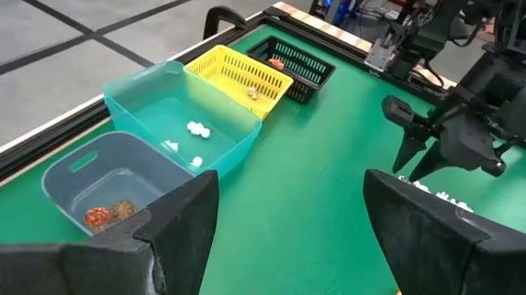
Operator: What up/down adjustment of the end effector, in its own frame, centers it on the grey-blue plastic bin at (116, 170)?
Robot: You'd move 11.5cm down.
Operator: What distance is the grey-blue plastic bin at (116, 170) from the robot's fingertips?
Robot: The grey-blue plastic bin at (116, 170) is 32.4cm away.
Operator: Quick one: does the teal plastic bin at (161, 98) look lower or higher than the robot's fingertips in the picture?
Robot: In the picture, the teal plastic bin at (161, 98) appears higher than the robot's fingertips.
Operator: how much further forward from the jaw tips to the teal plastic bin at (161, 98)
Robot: About 37.4cm along the axis.
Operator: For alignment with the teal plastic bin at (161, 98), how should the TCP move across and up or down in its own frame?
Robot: Move 17.8cm to the left and 5.7cm down.
